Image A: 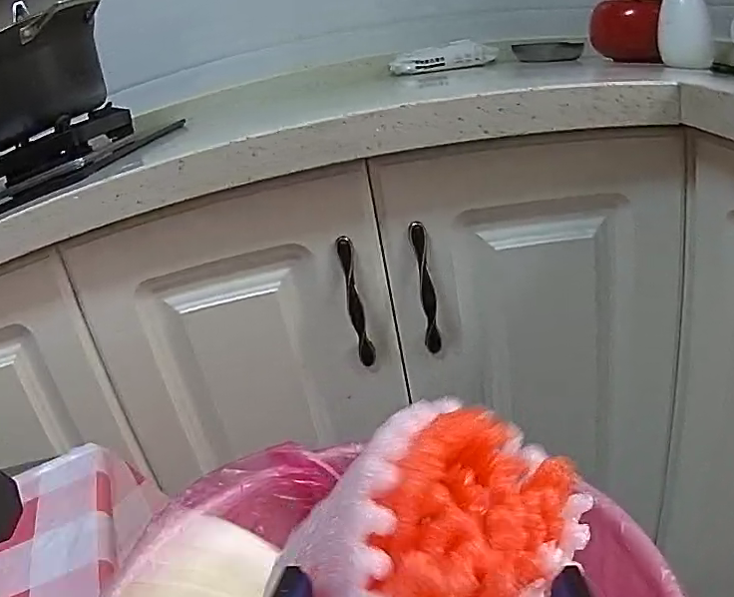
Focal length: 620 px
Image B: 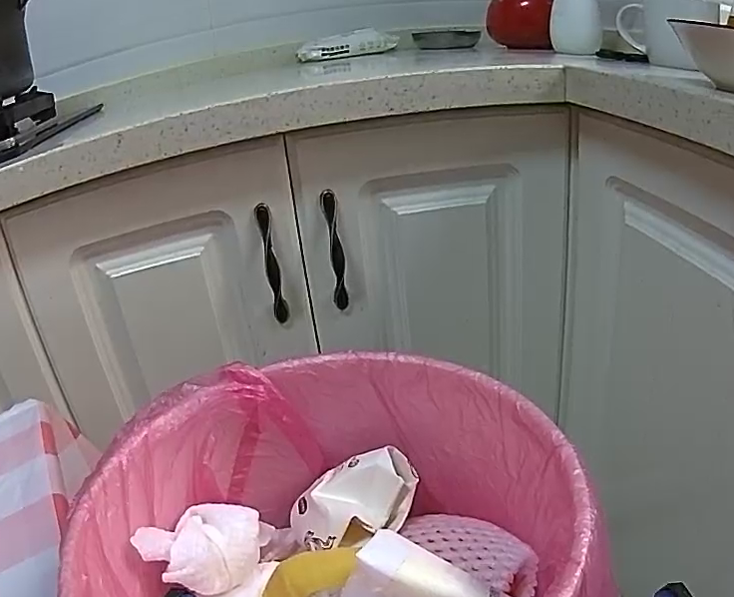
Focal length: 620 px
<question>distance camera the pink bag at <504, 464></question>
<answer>309 millimeters</answer>
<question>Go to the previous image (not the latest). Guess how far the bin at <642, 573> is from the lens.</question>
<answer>193 millimeters</answer>
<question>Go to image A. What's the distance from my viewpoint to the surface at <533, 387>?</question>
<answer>617 millimeters</answer>
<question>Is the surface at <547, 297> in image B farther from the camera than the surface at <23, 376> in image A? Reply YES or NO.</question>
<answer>YES</answer>
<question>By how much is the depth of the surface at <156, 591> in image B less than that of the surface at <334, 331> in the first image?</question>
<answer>294 millimeters</answer>
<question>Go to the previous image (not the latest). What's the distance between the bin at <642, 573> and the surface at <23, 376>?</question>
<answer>611 millimeters</answer>
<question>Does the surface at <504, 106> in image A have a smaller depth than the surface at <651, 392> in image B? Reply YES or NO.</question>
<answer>YES</answer>
